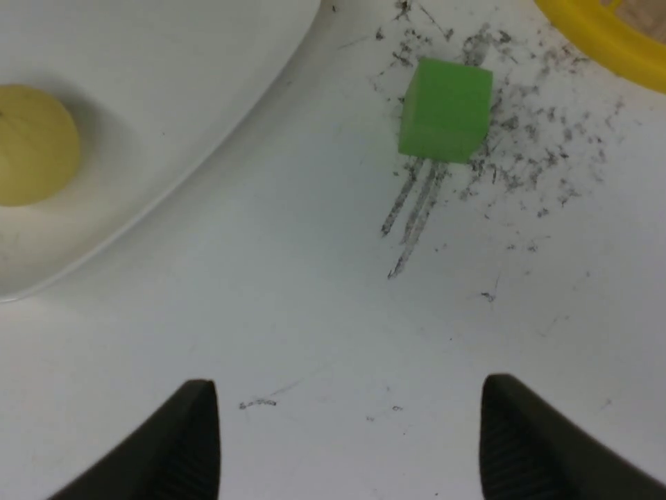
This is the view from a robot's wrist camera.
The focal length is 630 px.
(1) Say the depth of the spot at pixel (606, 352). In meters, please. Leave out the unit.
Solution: 0.31
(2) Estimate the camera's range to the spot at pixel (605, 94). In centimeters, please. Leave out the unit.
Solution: 34
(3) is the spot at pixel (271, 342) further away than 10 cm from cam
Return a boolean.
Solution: True
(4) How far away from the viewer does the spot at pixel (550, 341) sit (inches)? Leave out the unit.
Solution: 12
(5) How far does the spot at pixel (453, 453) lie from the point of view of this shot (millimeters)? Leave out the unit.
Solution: 286
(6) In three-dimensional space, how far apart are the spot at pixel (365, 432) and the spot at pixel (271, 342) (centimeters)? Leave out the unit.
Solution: 6
